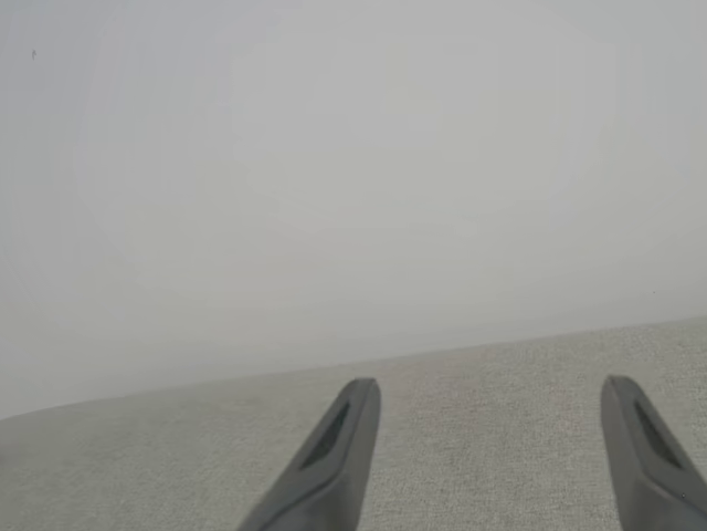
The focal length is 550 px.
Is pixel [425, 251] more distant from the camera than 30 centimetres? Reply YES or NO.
YES.
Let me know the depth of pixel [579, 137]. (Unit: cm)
52.9
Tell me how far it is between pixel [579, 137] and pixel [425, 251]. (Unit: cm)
20.7
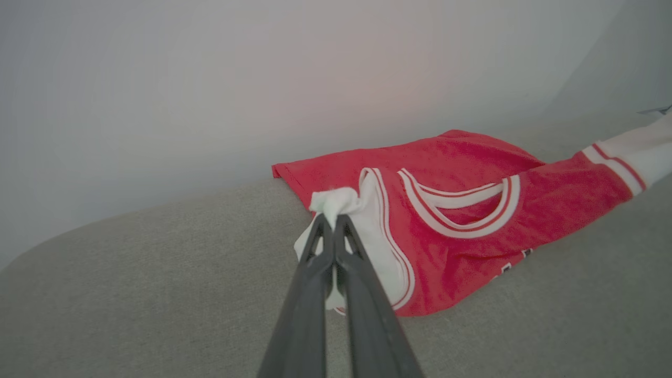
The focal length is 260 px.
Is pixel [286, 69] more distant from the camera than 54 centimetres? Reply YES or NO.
NO.
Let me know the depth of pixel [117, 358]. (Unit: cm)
21.5
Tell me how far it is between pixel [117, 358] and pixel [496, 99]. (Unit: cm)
62.1
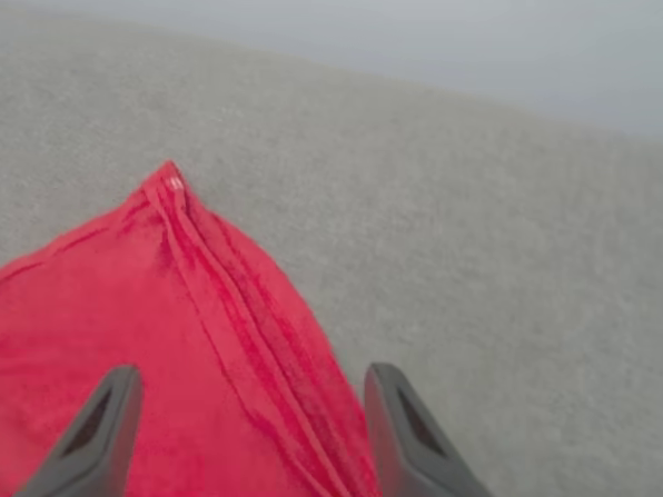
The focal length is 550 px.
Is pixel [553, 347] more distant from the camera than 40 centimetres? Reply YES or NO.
NO.
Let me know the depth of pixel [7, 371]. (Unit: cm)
24.4
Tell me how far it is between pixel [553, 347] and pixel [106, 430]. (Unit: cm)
21.9
